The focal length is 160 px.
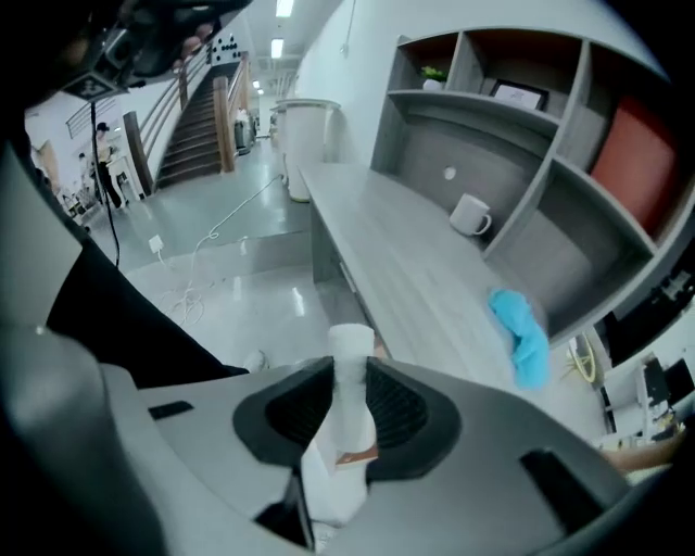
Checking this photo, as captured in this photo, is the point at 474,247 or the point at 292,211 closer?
the point at 474,247

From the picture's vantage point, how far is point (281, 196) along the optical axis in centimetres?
135.5

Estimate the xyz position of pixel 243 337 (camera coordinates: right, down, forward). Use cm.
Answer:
(-63.0, 34.6, 82.3)

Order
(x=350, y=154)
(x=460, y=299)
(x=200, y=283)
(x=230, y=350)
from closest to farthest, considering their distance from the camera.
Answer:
(x=460, y=299), (x=230, y=350), (x=200, y=283), (x=350, y=154)

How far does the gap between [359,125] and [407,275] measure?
1.221m

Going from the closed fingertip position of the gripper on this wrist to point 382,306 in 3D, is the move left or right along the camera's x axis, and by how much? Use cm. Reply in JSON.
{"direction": "right", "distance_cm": 4.8}

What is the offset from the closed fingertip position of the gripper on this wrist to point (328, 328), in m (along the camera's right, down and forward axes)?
(-0.134, 0.252, 0.848)

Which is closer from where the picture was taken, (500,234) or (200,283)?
(500,234)

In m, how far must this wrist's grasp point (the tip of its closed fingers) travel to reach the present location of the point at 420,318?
0.146

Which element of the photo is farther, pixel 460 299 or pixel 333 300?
pixel 333 300

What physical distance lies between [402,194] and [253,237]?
2.936 feet

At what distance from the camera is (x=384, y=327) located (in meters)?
0.197

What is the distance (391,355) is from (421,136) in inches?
30.61

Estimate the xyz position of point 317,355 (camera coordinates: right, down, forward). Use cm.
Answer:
(-18.9, 42.9, 84.3)

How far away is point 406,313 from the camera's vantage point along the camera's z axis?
214 mm

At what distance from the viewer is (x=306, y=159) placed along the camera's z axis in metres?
1.068

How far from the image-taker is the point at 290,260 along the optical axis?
1172mm

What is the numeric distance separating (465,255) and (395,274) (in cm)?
20.9

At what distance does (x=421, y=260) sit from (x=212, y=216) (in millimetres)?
1515

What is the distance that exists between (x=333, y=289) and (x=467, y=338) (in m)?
0.991

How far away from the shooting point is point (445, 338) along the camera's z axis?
19.7 centimetres

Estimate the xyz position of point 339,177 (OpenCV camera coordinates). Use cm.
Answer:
(-4.6, -36.7, 54.4)

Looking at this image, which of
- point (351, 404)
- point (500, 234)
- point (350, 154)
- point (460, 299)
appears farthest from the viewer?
point (350, 154)

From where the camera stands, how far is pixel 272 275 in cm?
113.7

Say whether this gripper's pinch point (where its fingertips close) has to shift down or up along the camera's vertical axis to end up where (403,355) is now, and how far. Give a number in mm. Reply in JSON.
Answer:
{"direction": "down", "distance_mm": 38}

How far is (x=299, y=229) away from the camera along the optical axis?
1041 mm

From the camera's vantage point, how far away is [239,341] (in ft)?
2.630
